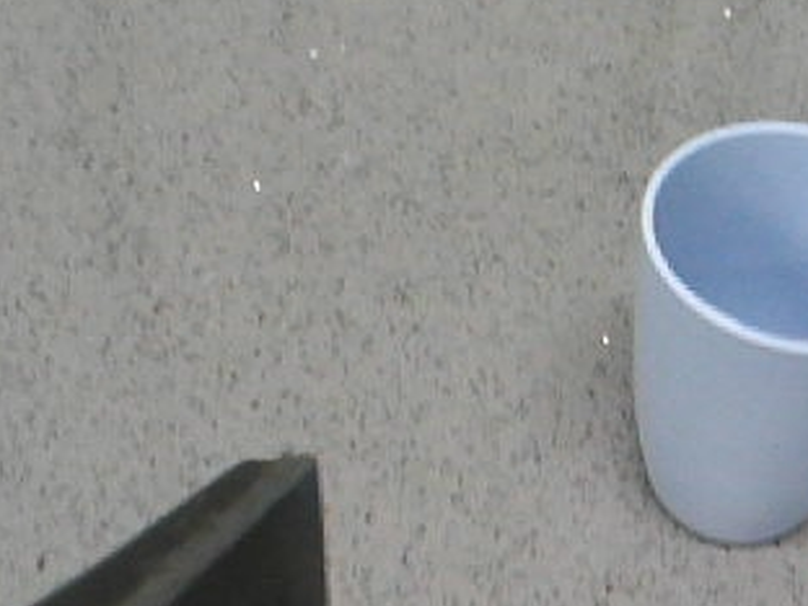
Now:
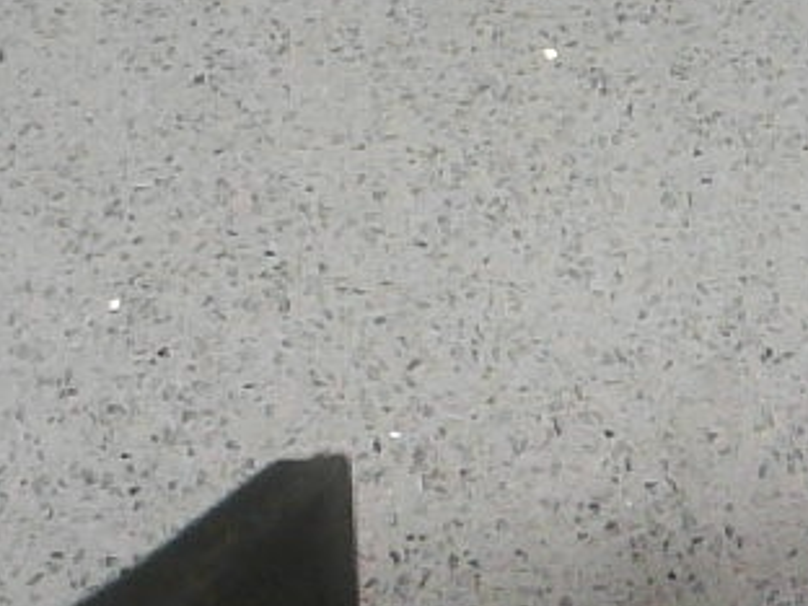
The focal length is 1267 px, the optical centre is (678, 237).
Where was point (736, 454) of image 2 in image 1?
out of view
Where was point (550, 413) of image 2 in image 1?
out of view
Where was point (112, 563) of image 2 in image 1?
out of view
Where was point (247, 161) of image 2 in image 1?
out of view
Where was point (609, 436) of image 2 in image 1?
out of view
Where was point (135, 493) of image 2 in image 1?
out of view
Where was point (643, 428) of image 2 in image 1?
out of view
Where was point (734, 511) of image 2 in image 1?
out of view
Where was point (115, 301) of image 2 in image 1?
out of view
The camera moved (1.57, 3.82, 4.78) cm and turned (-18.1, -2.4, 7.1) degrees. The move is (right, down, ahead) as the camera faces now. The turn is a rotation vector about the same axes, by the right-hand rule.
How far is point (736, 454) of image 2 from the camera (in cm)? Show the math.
Same point in image 1: out of view, so can't triangulate
Depth ≈ 27.0 cm
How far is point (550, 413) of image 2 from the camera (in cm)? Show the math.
Same point in image 1: out of view, so can't triangulate
Depth ≈ 27.3 cm
